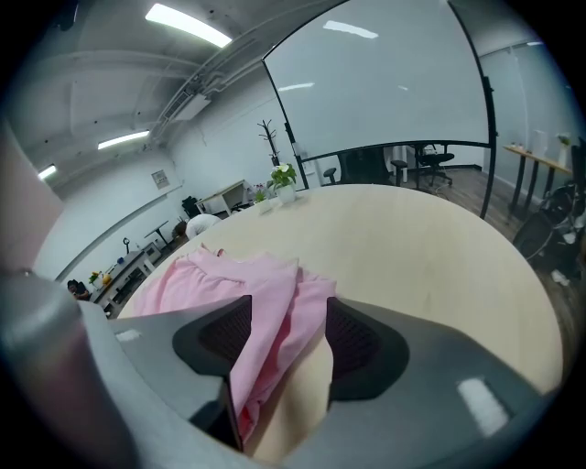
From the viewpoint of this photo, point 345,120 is 643 mm away.
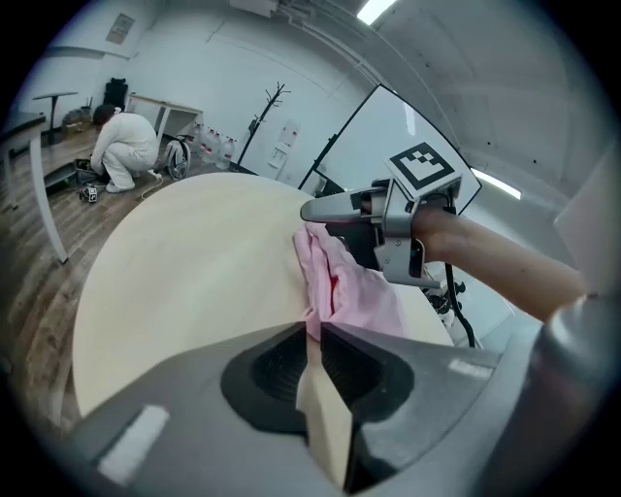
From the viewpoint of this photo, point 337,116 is 2109 mm away.
